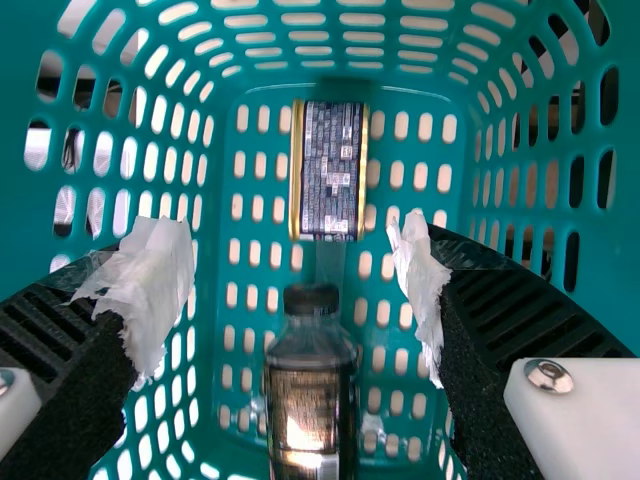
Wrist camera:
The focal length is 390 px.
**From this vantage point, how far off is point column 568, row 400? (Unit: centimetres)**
6.3 centimetres

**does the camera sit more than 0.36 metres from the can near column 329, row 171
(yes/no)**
no

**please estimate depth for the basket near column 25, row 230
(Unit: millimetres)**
176 millimetres

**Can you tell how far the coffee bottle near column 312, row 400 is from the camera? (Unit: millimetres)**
249 millimetres

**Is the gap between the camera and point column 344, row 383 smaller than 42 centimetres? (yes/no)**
yes

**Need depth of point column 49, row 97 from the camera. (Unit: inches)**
7.0 inches

